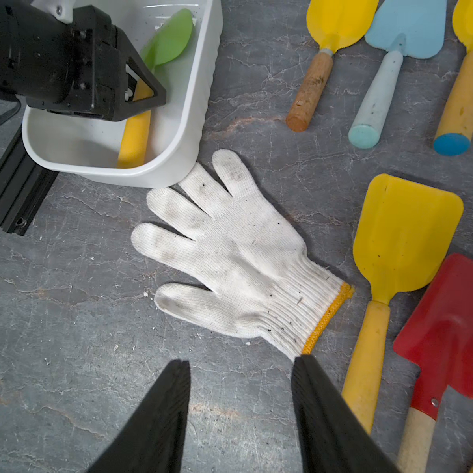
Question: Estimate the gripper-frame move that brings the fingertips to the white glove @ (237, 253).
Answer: Move the gripper 5 mm to the left, 45 mm down and 155 mm forward.

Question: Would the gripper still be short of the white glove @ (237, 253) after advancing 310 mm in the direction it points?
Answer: No

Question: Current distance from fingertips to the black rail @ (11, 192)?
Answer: That's about 336 mm.

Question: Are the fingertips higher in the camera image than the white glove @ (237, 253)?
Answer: No.

